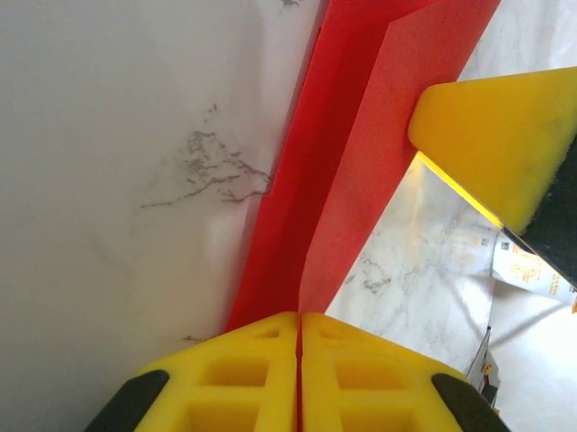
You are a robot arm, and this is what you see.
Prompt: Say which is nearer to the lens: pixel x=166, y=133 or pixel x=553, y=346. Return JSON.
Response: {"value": "pixel x=166, y=133"}

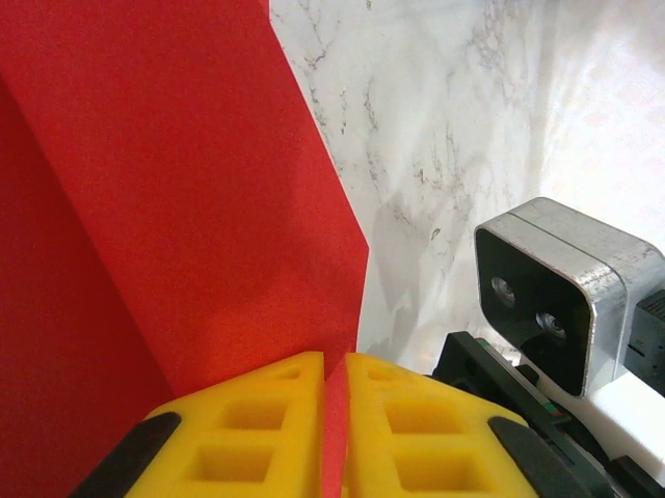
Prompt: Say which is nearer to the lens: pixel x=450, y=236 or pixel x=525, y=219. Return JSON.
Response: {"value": "pixel x=525, y=219"}

